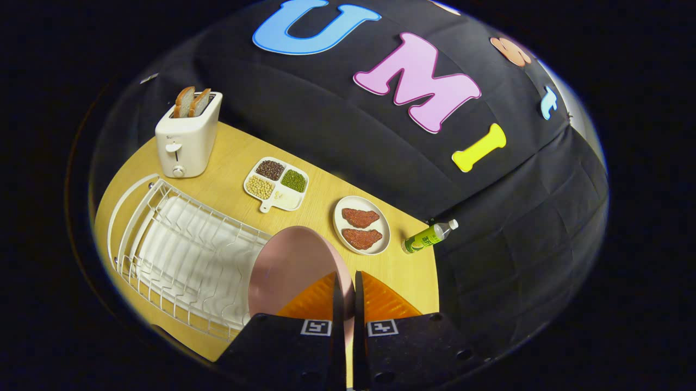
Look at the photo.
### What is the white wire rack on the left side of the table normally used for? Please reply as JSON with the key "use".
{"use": "holding washed dishes while they dry"}

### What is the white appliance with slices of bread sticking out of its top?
A toaster

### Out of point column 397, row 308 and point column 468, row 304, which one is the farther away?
point column 468, row 304

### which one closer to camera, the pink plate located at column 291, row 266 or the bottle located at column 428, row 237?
the pink plate

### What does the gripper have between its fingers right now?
A pink, round plate or dish

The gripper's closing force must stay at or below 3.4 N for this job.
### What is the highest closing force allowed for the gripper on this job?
The highest closing force allowed is 3.4 N.

